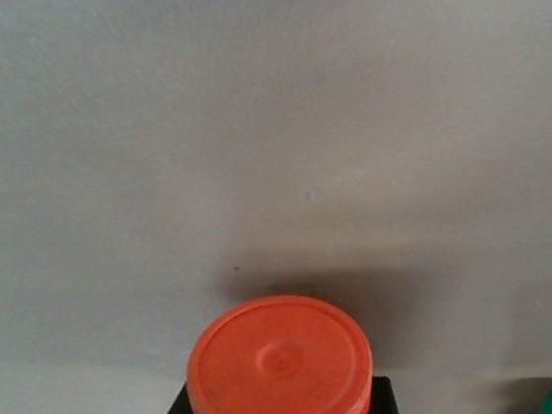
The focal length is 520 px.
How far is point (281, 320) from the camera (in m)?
0.13
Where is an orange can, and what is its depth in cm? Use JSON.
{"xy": [282, 364], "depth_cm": 12.4}
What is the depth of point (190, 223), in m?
0.14
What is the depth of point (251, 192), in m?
0.13
